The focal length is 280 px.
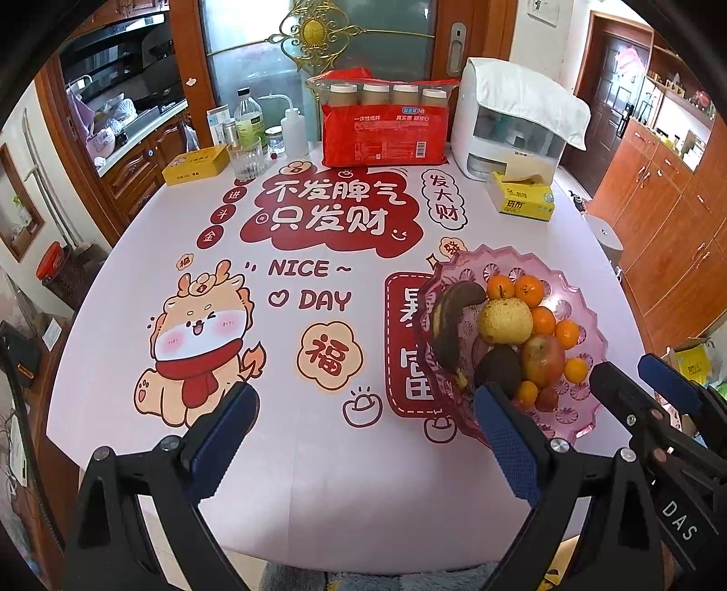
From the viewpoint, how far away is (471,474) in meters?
0.257

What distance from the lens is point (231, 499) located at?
0.236m

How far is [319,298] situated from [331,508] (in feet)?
0.876

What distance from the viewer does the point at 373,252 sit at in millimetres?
432

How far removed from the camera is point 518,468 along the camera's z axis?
6.8 centimetres

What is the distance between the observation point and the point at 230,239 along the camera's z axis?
450 mm

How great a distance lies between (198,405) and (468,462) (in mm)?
332

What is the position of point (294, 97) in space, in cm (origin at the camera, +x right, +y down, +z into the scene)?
(-18.3, -57.5, 58.9)

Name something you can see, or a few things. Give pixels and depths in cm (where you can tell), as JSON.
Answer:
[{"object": "yellow tissue box", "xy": [523, 198], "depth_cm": 46.4}, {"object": "glass", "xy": [248, 157]}, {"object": "yellow tin", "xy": [196, 166], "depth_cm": 55.8}, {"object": "white appliance", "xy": [518, 118], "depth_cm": 41.2}, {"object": "printed cloth", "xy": [273, 318], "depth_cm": 36.5}]

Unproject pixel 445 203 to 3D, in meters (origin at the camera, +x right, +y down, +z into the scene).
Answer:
(0.167, -0.207, 0.510)

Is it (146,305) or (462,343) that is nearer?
(462,343)

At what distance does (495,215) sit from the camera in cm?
49.8

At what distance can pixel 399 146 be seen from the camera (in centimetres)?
54.0

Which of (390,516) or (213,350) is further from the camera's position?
(213,350)

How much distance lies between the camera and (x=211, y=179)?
58.0 cm

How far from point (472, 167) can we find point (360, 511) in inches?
26.14

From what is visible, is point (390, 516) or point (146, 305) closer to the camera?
point (390, 516)

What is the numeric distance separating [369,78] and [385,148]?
0.561 feet
